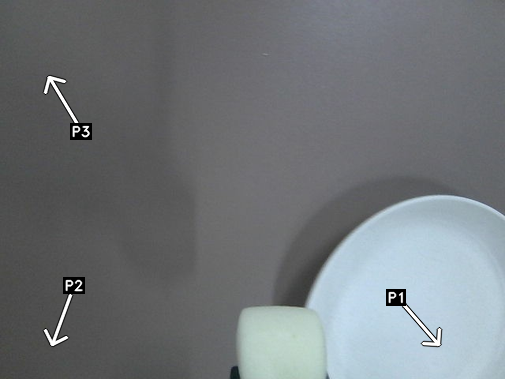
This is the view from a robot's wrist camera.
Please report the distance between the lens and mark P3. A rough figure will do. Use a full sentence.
In this image, the depth of mark P3 is roughly 238 mm.
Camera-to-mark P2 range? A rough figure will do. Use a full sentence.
The z-distance from the camera to mark P2 is 249 mm.
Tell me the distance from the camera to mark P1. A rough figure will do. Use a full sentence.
The image puts mark P1 at a depth of 300 mm.
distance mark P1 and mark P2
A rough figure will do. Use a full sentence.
The distance from mark P1 to mark P2 is 294 mm.
